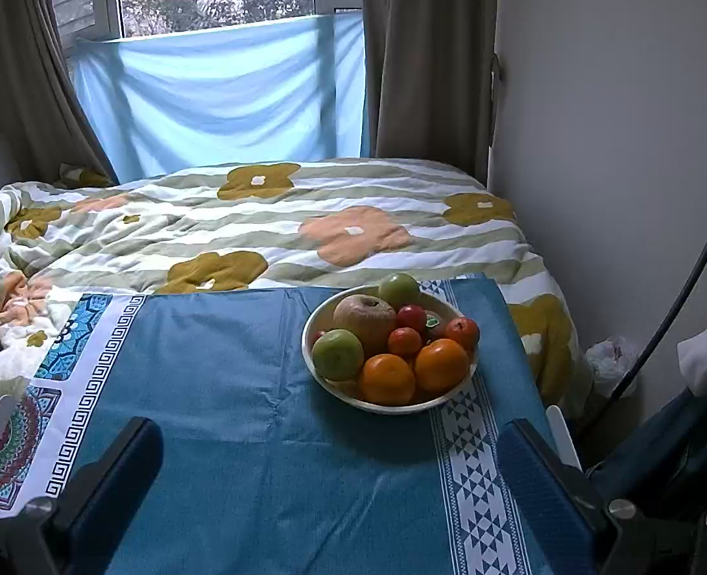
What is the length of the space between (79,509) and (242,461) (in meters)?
0.32

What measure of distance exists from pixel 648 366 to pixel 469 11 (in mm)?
1370

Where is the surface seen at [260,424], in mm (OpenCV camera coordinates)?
(-95, 141, 388)

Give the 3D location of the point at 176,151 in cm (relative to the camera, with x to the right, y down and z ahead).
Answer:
(-79.3, -62.8, 160.9)

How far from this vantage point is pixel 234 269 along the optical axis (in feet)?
3.02

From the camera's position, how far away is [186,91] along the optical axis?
4.802 feet

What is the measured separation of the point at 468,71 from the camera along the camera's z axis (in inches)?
54.57

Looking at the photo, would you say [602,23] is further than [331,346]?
Yes

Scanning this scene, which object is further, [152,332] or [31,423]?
[152,332]

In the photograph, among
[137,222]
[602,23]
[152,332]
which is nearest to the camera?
[152,332]

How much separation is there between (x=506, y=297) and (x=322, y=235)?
0.49 m

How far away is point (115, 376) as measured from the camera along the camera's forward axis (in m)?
0.43

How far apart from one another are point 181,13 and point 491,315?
1.68 meters

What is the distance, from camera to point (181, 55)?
1367 mm

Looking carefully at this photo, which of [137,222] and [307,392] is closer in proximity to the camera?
[307,392]

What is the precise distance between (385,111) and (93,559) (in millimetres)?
1634

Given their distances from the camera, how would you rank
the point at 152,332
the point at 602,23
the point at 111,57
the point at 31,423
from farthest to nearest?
the point at 111,57, the point at 602,23, the point at 152,332, the point at 31,423

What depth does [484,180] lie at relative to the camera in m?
1.59

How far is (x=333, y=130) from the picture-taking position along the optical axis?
167.8cm

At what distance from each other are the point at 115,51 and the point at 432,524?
6.322 ft

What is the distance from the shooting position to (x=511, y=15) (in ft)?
3.75

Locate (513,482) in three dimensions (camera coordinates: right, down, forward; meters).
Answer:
(0.045, 0.053, 0.095)

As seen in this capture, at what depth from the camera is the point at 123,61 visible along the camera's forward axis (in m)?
1.32
